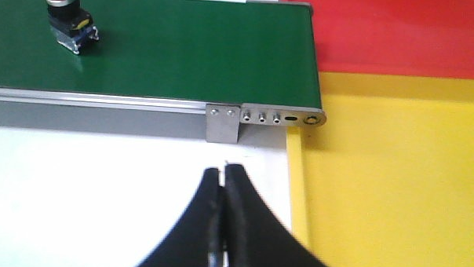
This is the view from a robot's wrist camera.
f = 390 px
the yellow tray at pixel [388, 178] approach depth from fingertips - 237mm
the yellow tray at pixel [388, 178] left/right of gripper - Right
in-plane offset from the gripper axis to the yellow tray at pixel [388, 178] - Right 163mm; down 148mm
